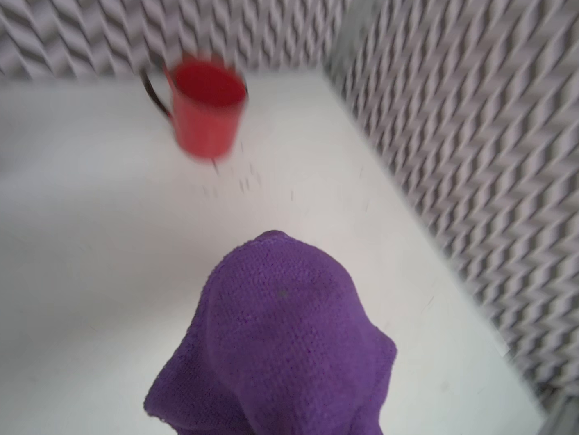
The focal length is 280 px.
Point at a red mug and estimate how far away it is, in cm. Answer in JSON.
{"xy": [207, 87], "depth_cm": 37.7}
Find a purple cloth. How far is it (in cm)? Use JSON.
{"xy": [279, 368], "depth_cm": 8.0}
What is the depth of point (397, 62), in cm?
50.6
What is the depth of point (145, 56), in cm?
40.9
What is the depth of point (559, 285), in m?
0.409
